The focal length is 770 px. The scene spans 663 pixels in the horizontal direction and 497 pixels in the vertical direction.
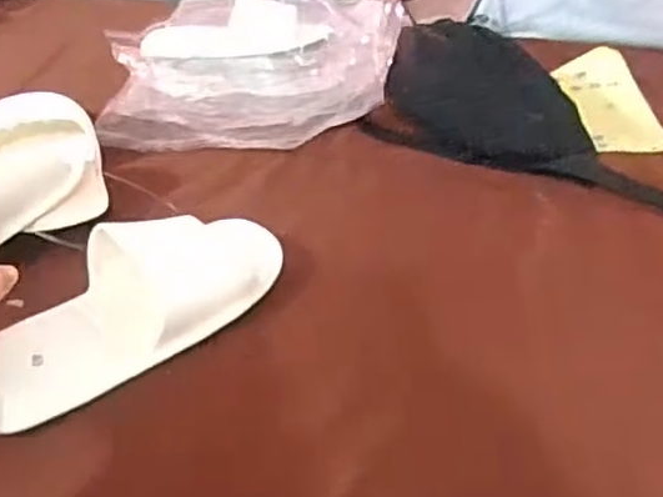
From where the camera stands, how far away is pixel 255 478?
1.412ft

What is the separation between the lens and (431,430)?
18.04 inches

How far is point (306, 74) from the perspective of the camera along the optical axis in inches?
32.47

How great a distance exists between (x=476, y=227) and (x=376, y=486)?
251 mm

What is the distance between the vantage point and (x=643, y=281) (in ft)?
1.842

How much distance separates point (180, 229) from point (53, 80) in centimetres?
43.3

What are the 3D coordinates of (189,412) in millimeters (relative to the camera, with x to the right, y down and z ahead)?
(-85, 97, 460)

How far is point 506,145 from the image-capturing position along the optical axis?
70.9 centimetres

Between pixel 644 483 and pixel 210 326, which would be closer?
pixel 644 483

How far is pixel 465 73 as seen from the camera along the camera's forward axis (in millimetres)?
761

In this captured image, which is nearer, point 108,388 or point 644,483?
point 644,483

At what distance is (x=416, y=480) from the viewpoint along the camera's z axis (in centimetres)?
43.6

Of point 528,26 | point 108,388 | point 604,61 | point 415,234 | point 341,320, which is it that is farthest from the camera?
point 528,26

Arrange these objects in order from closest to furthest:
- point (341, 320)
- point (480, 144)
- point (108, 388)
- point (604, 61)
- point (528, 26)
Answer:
1. point (108, 388)
2. point (341, 320)
3. point (480, 144)
4. point (604, 61)
5. point (528, 26)

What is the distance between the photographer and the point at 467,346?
504mm

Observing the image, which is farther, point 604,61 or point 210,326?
point 604,61

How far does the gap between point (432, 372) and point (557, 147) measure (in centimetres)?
29.4

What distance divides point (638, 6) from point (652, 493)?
0.664 m

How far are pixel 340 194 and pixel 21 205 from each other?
27.0cm

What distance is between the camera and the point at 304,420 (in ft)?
1.521

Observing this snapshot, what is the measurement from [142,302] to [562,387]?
0.864 ft

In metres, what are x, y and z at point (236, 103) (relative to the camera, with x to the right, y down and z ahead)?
(-0.102, -0.156, 0.816)

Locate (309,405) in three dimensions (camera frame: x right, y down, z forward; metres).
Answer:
(-0.015, 0.094, 0.471)
